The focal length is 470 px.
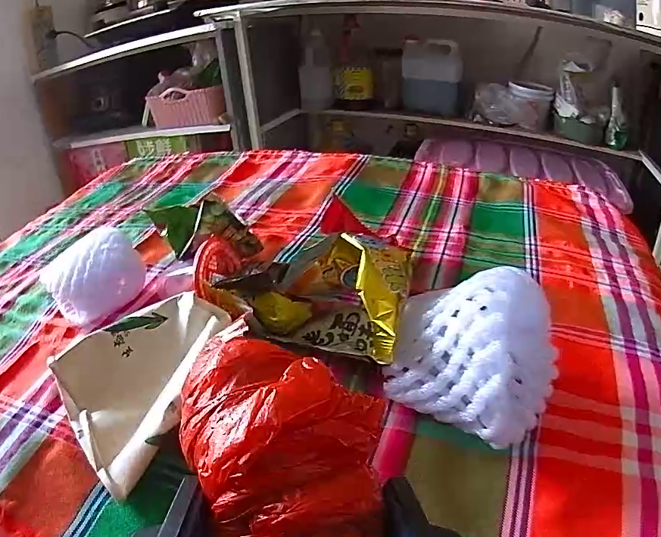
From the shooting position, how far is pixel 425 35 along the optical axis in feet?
3.960

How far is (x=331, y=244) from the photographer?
219 mm

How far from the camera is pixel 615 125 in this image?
1.030m

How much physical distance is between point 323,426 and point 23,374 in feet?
0.713

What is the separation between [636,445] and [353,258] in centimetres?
15.5

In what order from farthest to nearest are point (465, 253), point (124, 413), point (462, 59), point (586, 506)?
point (462, 59) > point (465, 253) > point (124, 413) > point (586, 506)

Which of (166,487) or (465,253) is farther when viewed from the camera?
(465,253)

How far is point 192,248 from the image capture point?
0.262m

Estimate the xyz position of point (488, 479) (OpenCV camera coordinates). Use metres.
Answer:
(0.063, 0.078, 0.159)

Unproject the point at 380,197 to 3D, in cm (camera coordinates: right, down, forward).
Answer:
(4.2, -6.1, 39.2)

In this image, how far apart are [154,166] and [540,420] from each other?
49.5 cm

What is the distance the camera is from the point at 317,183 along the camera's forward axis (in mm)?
412

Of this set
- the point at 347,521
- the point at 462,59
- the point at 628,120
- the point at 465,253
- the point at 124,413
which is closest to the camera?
the point at 347,521

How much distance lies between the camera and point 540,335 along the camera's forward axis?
17.2cm

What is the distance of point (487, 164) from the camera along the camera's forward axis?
3.516ft

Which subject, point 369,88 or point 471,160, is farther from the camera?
point 369,88

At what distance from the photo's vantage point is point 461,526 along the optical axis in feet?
0.468

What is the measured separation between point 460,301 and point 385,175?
0.273 meters

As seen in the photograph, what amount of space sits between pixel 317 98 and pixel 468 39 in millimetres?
473

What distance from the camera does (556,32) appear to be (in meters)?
1.107

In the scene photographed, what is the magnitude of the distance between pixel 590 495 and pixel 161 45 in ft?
3.988

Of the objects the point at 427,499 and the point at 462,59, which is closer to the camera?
the point at 427,499

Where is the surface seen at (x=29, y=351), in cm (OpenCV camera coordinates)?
(-18.6, 4.3, 24.3)
